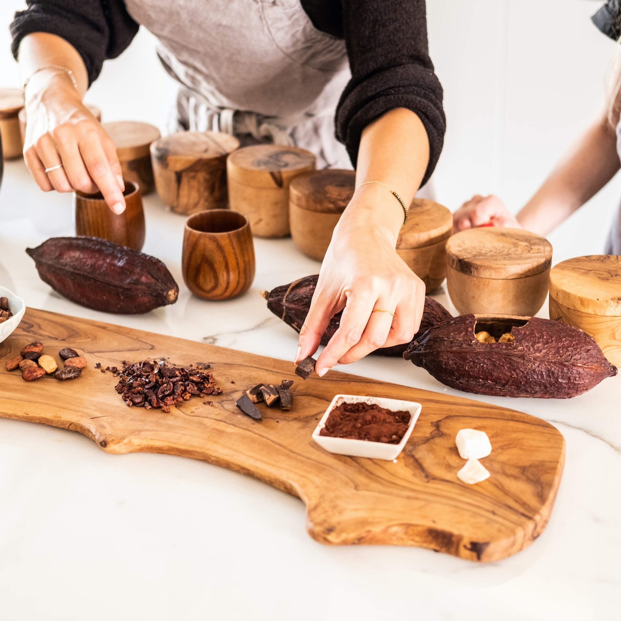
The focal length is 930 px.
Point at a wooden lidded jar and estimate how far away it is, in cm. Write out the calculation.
Location: (497, 271)
Opposite edges: (446, 269), (548, 272)
Span in pixels = sqrt((548 - 446)^2 + (272 - 269)^2) = 102 px
Real span: about 9.0 cm
Distance = focal length * real span / span in pixels = 930 * 9.0 / 102 = 82.1 cm
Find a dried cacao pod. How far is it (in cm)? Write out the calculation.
Location: (513, 359)
Opposite edges: (407, 350), (615, 367)
Span in pixels = sqrt((615 - 407)^2 + (367 - 350)^2) = 209 px
Real span: about 16.6 cm
Distance = focal length * real span / span in pixels = 930 * 16.6 / 209 = 73.9 cm
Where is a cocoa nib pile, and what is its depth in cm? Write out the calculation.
Location: (163, 384)
Opposite edges: (115, 386), (220, 388)
Span in pixels = sqrt((220 - 115)^2 + (388 - 386)^2) = 105 px
Real span: about 8.6 cm
Distance = focal length * real span / span in pixels = 930 * 8.6 / 105 = 76.2 cm
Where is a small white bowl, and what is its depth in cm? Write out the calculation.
Location: (367, 444)
Opposite edges: (313, 439), (418, 418)
Span in pixels = sqrt((418 - 313)^2 + (439 - 418)^2) = 107 px
Real span: about 7.9 cm
Distance = focal length * real span / span in pixels = 930 * 7.9 / 107 = 68.7 cm
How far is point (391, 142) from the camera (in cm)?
87.8
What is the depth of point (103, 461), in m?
0.722
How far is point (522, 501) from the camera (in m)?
0.655
